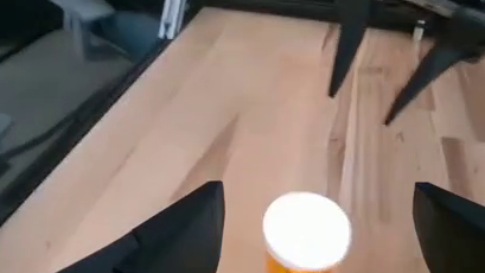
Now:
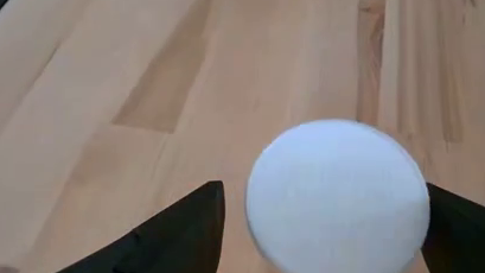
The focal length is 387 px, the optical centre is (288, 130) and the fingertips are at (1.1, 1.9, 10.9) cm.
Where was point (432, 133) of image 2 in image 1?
[372, 216]
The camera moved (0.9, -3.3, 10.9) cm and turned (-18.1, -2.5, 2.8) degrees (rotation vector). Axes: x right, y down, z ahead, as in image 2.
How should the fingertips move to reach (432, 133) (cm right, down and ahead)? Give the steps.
Match in image 1: (372, 216)
Lens distortion: small
Without the rotation = (372, 216) rotated by (18.1, 2.5, -2.8) degrees = (389, 88)
Parallax in y = 88 - 133 = -45 px
Pixels from centre = 88 - 130 = -42 px
Depth = (focal length * move down - pixels from centre * move ahead) / parallax = (387 * (-3.3) - (-42) * 10.9) / (-45) = (-1277.1 - (-457.8)) / (-45) = -819.3 / (-45) = 18.2 cm
Right of the camera = (x - centre x) * depth / focal length = (432 - 288) * 18.2 / 387 = 6.8 cm
Down from the camera = (y - centre y) * depth / focal length = (133 - 130) * 18.2 / 387 = 0.1 cm
From the fingertips = (right, down, depth) - fingertips = (6.8, 0.1, 18.2) - (1.1, 1.9, 10.9) = (5.7, -1.8, 7.3) cm
If I closed now, would that point be between the fingertips? no
